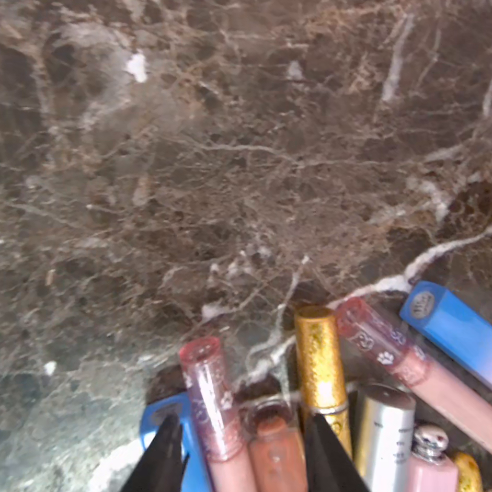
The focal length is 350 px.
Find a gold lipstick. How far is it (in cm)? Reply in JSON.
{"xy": [318, 349], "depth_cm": 14.5}
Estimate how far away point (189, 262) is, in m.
0.151
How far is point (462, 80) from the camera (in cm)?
17.3
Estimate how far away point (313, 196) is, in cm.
16.0
